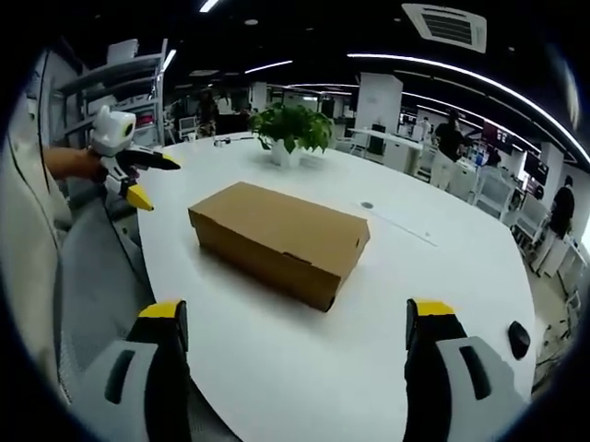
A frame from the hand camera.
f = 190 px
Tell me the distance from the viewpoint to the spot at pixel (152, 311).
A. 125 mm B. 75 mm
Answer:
B
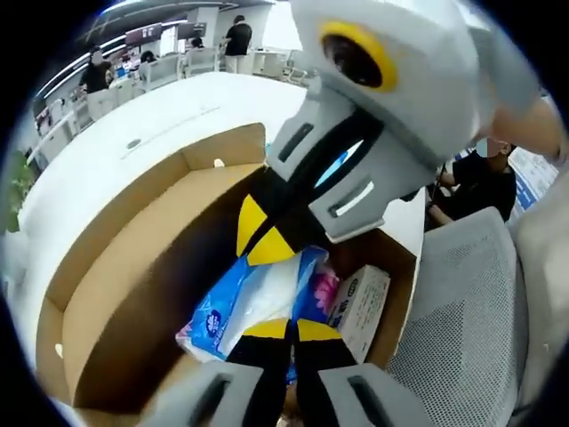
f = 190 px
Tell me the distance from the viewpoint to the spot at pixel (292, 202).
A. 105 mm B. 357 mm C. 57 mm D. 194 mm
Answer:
A
